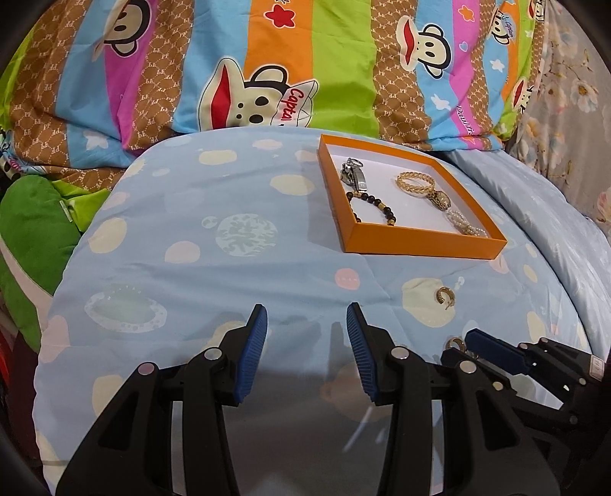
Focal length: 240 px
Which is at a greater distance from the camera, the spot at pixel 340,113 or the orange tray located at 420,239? The spot at pixel 340,113
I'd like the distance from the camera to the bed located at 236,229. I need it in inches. 7.4 in
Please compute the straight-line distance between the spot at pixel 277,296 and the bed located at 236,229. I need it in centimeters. 7.1 cm
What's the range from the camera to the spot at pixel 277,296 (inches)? 6.0 in
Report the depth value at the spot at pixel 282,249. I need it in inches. 7.1 in
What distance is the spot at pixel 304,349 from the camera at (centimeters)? 12.9 cm
